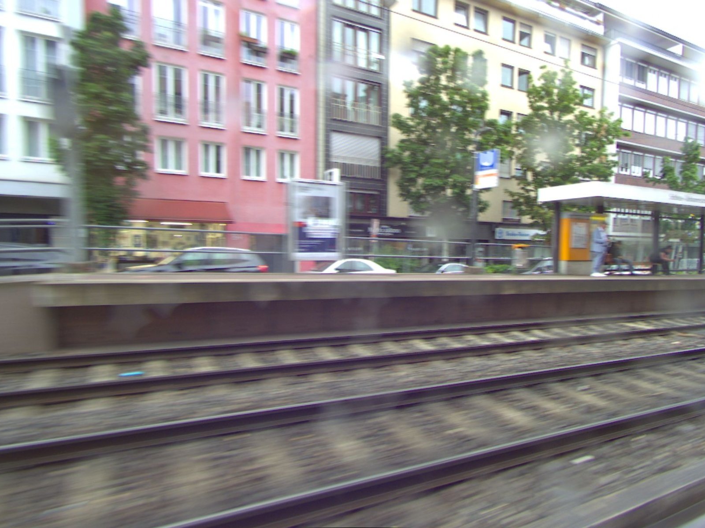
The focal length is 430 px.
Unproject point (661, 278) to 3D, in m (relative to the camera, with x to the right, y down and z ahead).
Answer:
(9.82, 0.44, 13.61)

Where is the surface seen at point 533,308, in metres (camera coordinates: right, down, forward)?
(5.04, 1.20, 11.99)

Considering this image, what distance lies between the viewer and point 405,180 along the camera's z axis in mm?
21550

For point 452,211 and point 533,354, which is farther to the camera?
point 452,211

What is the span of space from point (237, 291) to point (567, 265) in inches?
459

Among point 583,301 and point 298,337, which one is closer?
point 298,337

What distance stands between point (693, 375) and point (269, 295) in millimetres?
6791

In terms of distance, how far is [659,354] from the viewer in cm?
704

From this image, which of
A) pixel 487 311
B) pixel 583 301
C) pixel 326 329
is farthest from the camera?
pixel 583 301

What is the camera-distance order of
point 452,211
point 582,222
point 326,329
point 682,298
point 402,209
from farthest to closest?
point 402,209 > point 452,211 > point 682,298 > point 582,222 > point 326,329

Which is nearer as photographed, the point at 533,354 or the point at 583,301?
the point at 533,354

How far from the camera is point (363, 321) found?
949cm

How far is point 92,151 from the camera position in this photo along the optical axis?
44.3ft

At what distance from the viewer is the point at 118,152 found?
14.3 metres

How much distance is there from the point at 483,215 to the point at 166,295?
75.2 feet

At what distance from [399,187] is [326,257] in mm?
11812

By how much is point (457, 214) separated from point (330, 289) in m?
14.0

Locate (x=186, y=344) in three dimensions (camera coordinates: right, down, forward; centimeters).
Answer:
(-290, 136, 764)

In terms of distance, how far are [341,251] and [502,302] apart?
14.8ft

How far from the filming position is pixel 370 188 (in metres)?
23.2

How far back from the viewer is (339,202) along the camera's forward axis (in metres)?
10.7

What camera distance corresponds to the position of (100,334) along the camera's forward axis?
732 centimetres

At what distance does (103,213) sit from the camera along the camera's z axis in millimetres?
14216
